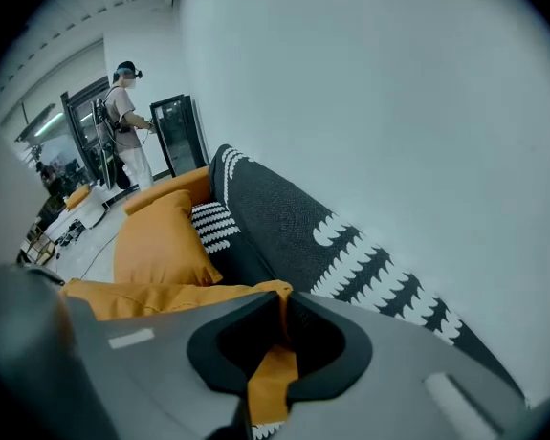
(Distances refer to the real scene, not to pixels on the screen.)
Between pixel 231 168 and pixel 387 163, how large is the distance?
53.9 centimetres

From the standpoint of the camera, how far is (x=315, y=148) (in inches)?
10.48

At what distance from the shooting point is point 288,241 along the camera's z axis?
13.31 inches

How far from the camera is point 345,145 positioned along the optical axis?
20.9 centimetres

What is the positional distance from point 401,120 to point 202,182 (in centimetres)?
89.0

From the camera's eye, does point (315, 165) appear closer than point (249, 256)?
Yes

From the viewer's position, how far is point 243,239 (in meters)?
0.62

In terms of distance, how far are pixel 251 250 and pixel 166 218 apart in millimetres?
338

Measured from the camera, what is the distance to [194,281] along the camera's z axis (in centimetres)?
36.2

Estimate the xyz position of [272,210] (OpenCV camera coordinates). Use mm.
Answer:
(-8, -24, 384)

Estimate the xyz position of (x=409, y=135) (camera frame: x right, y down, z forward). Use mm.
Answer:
(163, -107, 121)

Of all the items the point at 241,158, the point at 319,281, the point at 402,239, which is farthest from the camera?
the point at 241,158

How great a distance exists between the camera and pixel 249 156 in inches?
21.43

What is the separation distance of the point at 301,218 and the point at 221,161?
0.56 m

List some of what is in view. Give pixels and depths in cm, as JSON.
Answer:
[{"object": "white wall", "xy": [383, 110], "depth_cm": 13.5}, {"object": "backrest", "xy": [306, 234], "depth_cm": 28.9}]

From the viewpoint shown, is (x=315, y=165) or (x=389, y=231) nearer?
(x=389, y=231)

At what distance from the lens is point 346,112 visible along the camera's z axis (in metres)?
0.18

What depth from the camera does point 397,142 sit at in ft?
0.46
